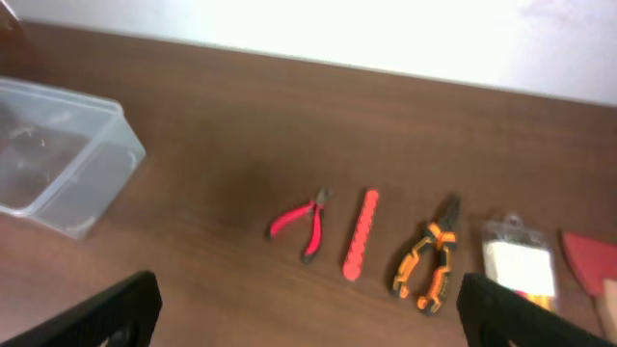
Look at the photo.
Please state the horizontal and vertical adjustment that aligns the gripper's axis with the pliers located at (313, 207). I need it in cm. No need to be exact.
The alignment correction needed for the pliers located at (313, 207) in the end effector's frame is 1 centimeter to the right and 15 centimeters down.
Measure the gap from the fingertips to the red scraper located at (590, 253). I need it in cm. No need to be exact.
44 centimeters.
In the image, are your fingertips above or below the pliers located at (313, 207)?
The fingertips appear below the pliers located at (313, 207) in the image.
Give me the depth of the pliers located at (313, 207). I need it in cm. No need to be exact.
43 centimeters.
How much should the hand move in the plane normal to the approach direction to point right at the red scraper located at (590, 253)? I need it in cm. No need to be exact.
The gripper should go 33 centimeters to the right and 17 centimeters down.
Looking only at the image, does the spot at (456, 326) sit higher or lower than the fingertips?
The spot at (456, 326) is lower in the image.
